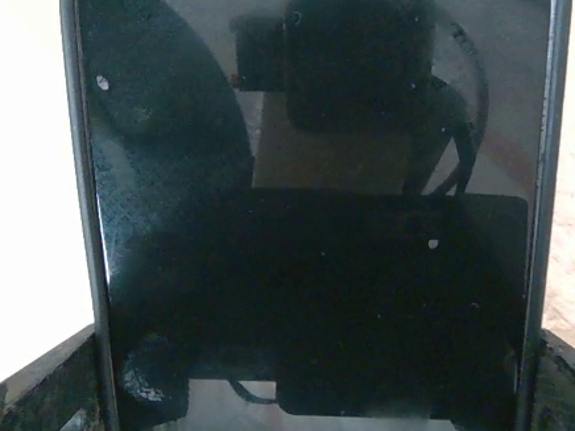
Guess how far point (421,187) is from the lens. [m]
The depth is 0.079 m.
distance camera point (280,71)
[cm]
It's 7.6 cm away.
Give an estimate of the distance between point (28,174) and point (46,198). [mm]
About 11 mm.
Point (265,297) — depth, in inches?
It's 3.4 in away.
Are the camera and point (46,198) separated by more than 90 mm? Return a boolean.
True
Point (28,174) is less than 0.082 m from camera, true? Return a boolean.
False
